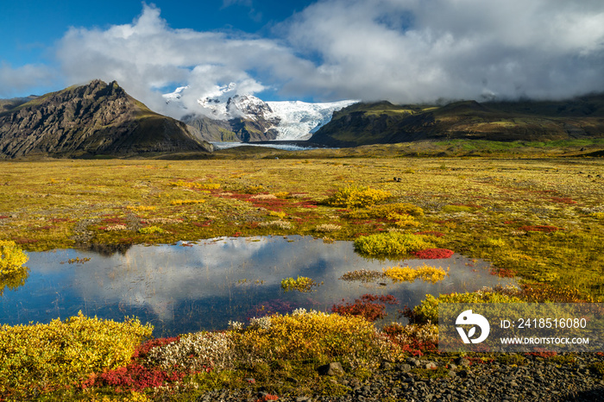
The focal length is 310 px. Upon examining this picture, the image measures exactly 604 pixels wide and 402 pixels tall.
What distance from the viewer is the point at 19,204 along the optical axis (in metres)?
39.3

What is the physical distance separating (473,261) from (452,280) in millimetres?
3962

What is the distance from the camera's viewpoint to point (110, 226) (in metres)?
28.2

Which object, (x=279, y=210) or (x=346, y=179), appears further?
(x=346, y=179)

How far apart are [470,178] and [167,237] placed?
2578 inches

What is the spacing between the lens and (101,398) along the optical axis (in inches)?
326

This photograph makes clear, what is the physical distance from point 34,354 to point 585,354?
17058mm

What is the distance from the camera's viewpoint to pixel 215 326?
41.1 ft

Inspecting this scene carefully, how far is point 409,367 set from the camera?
378 inches

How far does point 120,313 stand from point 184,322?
3136 millimetres

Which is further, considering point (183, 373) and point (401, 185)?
point (401, 185)

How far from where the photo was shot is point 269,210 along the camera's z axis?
121ft

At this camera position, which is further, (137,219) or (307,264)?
(137,219)

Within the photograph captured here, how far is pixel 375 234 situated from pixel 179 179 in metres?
61.0

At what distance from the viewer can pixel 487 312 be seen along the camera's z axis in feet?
40.6

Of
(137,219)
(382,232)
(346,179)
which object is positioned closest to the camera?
(382,232)

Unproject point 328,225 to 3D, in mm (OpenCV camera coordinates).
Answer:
(2424, 2265, 28859)

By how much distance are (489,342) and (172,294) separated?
13731 millimetres

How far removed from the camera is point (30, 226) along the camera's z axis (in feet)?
93.7

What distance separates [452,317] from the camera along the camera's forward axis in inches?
489

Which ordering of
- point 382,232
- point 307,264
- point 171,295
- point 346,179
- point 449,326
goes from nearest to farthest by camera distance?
point 449,326, point 171,295, point 307,264, point 382,232, point 346,179

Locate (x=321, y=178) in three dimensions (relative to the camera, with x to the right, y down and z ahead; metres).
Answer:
(4.55, -5.35, 73.38)

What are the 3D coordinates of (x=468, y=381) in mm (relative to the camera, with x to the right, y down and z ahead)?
(4675, 5061, 8773)
